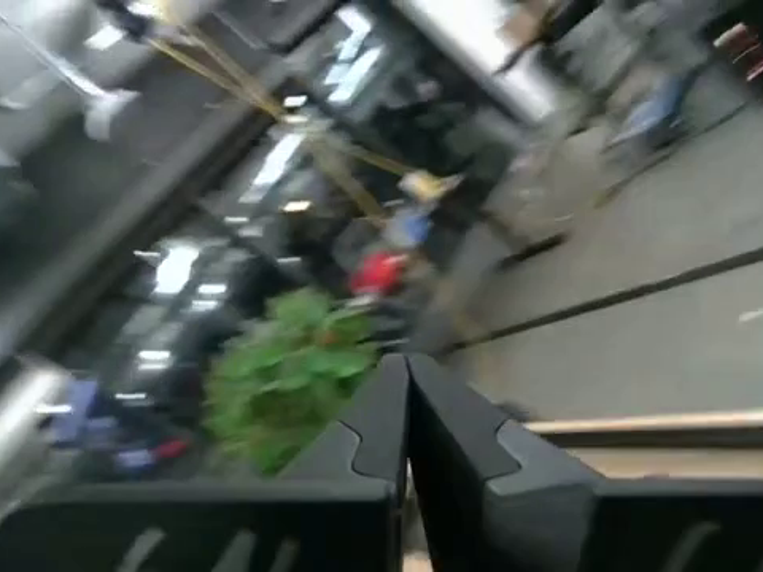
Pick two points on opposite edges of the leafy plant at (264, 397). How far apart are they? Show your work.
Physical size ~ 20.7 cm
Edges: (219, 446), (347, 308)
Size in the image = sqrt((347 - 219)**2 + (446 - 308)**2) = 188 px
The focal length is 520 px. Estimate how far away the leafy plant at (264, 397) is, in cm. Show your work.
Distance from the camera = focal length * physical size / size in the image = 520 * 20.7 / 188 = 57.3 cm
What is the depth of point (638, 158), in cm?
310.4
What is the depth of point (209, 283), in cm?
338.5
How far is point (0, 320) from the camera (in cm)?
293.2
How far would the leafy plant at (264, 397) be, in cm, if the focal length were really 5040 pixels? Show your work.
Distance from the camera = focal length * physical size / size in the image = 5040 * 20.7 / 188 = 554.9 cm
